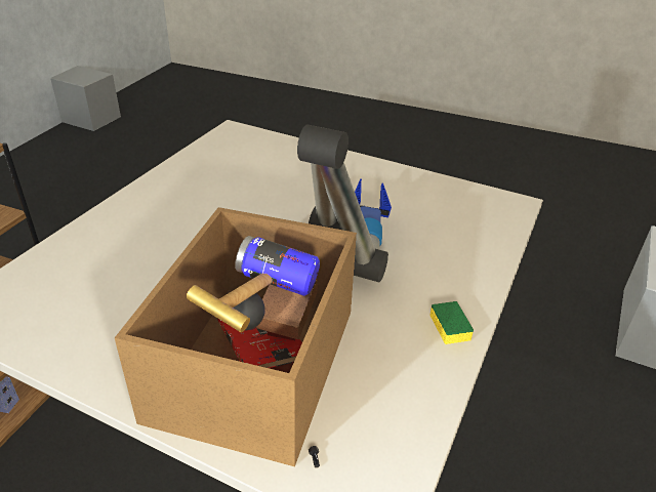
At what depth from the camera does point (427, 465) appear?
1.018 m

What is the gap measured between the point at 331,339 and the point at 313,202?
2.062ft

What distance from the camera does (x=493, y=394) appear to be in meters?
2.194

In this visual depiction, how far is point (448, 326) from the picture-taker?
49.12 inches

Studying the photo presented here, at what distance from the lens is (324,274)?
4.130ft

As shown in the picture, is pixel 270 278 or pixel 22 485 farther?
pixel 22 485

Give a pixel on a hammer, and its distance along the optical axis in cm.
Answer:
[229, 301], 97.8 cm

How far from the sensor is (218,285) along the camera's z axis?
4.268 feet

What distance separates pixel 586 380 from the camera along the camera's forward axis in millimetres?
2260

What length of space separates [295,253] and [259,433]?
325 mm

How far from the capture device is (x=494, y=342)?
2.406 metres

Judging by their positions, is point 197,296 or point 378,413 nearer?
point 197,296

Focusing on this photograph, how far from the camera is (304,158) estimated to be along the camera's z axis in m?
1.153

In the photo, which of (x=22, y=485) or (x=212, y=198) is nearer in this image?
(x=212, y=198)

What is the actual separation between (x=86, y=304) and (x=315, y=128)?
0.648 m

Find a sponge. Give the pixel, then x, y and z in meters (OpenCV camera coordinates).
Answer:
(451, 322), at (0.263, 0.162, 1.258)

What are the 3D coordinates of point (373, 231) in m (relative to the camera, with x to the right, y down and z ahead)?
(0.109, -0.035, 1.408)

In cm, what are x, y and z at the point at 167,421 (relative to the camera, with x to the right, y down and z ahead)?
(-28.1, 30.8, 103.6)

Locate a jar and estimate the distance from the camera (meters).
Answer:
[278,264], 1.091 meters

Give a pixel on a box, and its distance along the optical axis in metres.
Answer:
[286,311], 1.118 metres

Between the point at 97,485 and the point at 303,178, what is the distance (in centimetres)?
115.6
